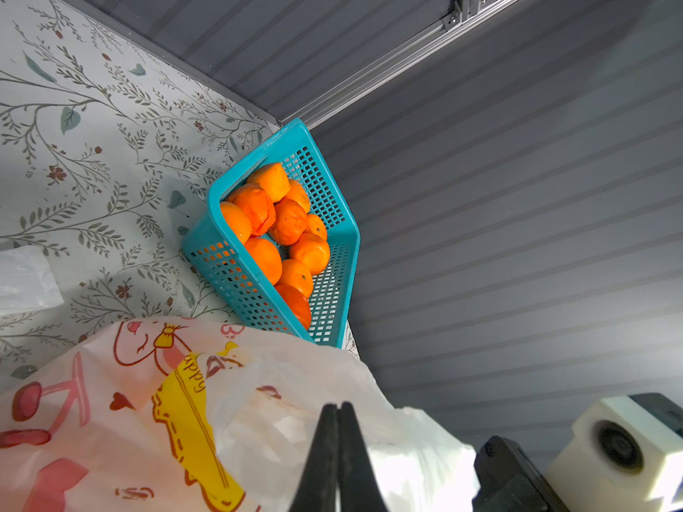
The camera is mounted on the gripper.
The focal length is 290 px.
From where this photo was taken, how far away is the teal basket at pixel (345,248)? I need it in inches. 23.4 inches
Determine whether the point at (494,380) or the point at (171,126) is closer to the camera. the point at (171,126)
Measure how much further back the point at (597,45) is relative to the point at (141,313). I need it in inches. 9.6 inches
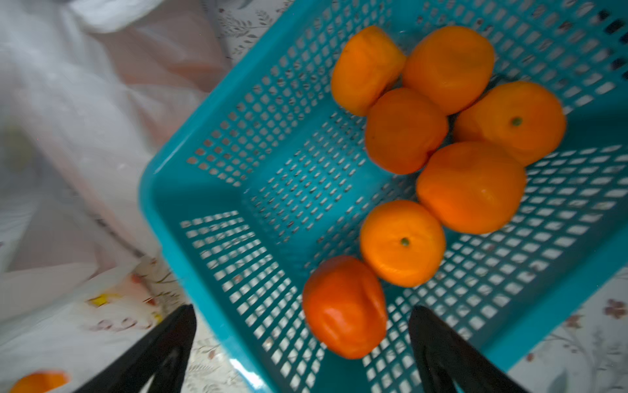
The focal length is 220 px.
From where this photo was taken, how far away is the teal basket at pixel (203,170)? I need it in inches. 8.3 inches
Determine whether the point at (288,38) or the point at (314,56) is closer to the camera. the point at (288,38)
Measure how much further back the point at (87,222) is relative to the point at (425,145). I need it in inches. 4.2 inches
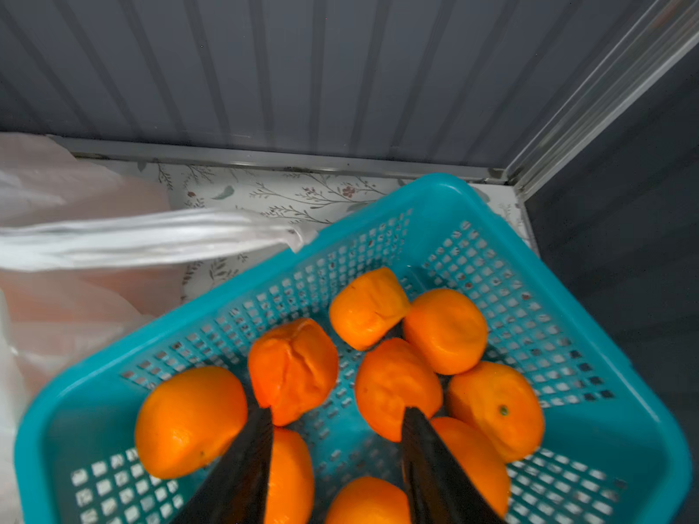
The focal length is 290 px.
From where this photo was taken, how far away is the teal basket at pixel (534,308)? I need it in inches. 9.8 inches
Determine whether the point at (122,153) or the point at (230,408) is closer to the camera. the point at (230,408)
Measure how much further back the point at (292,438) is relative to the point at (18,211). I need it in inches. 2.5 inches
